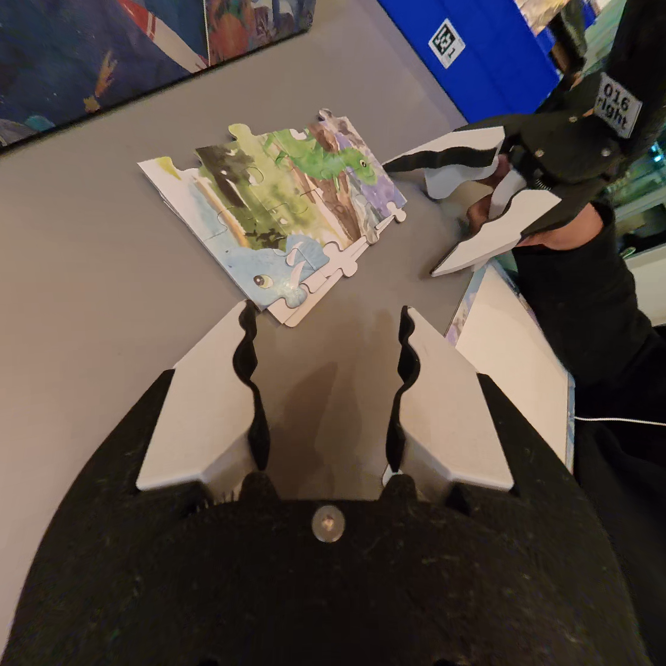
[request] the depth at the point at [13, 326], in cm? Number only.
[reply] 10.0
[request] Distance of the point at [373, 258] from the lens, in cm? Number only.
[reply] 21.8
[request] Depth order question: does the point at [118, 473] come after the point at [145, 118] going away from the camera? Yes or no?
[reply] No
